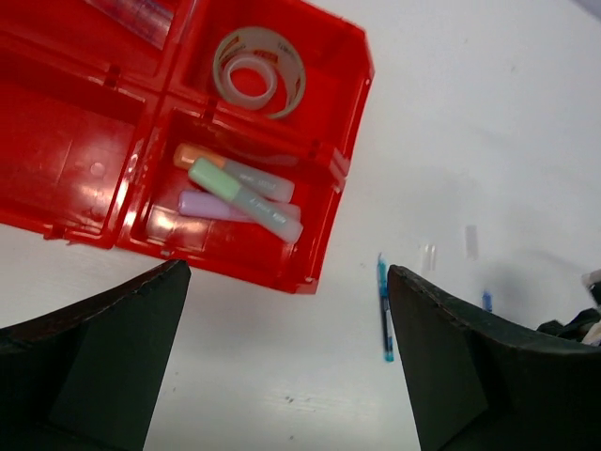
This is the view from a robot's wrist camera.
Please check if the fingers are aligned to the pastel green marker at x=220, y=183 within 2 in.
[A] No [B] Yes
A
Under 5 in from my fingertips to the pale purple marker at x=197, y=204?
[A] No [B] Yes
A
